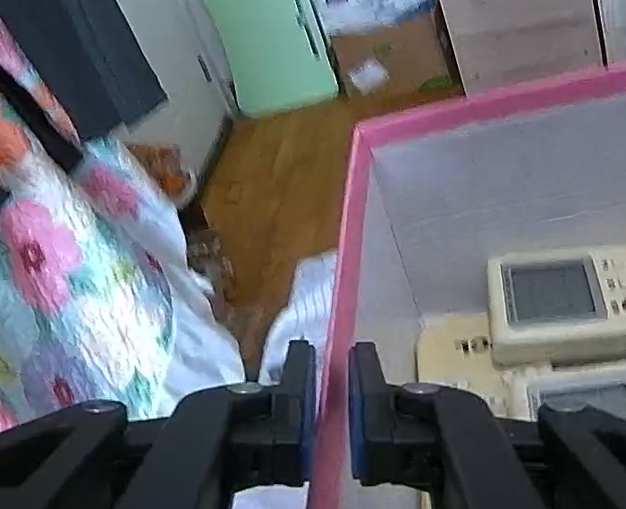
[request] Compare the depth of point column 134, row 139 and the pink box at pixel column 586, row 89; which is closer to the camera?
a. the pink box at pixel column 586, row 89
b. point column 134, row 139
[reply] a
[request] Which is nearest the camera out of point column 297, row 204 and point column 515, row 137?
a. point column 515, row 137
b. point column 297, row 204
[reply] a
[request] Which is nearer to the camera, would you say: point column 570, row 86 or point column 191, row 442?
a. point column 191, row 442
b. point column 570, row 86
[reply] a
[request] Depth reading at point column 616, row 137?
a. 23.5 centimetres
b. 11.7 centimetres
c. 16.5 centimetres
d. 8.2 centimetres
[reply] a
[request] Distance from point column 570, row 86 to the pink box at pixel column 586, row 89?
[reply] 0.6 centimetres
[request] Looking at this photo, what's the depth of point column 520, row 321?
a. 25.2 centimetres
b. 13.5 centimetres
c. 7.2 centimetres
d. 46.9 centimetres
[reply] a
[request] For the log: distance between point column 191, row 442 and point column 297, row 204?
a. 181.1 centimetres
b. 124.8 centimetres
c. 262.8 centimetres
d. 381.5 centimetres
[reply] a
